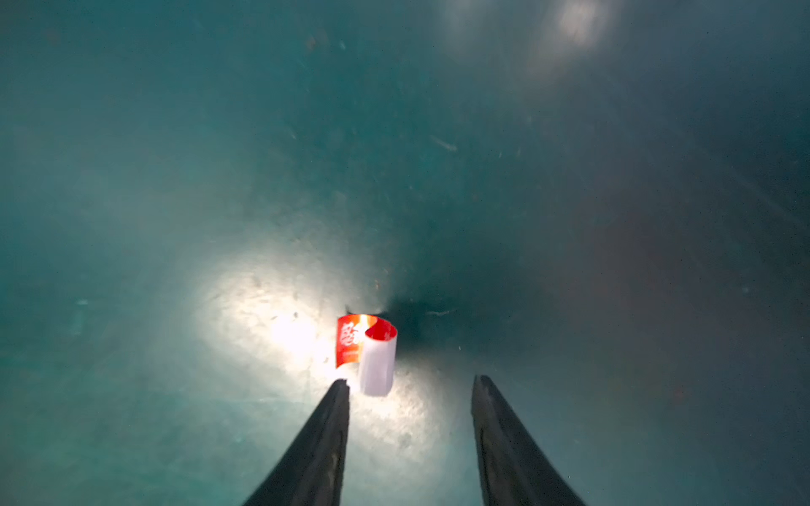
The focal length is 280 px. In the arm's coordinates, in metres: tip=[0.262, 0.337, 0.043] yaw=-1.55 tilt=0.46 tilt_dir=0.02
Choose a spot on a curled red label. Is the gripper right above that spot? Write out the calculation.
Curled red label: pixel (366, 351)
Going straight down, the gripper lands at: (407, 357)
Gap right in the picture: about -0.016 m
Gap up in the picture: about 0.007 m
Picture right, in the arm's axes = (cos(yaw), sin(yaw)) = (cos(-1.55), sin(-1.55)) = (0.021, -1.000)
Picture up, in the arm's axes = (-sin(yaw), cos(yaw)) = (1.000, 0.021)
Move = gap right * picture right + gap up * picture up = -0.016 * (0.021, -1.000) + 0.007 * (1.000, 0.021) = (0.007, 0.016) m
Goal = tip + move = (0.262, 0.337) + (0.007, 0.016) = (0.269, 0.353) m
Distance to move = sqrt(0.007^2 + 0.016^2) = 0.017 m
Lined up (within 0.02 m)? 0.017 < 0.02, so yes
